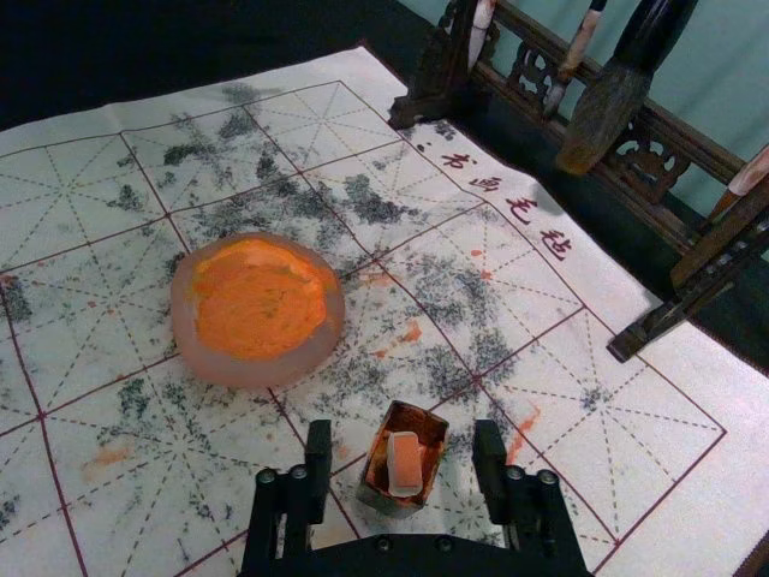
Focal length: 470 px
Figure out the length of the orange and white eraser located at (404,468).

Roughly 2.3 cm

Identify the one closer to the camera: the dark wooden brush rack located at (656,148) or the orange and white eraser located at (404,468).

The orange and white eraser

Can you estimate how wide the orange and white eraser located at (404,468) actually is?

Roughly 1.2 cm

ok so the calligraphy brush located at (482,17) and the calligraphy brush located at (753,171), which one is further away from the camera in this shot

The calligraphy brush located at (482,17)

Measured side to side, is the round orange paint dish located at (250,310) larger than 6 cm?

Yes

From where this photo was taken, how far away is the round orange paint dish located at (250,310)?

Roughly 25.8 cm

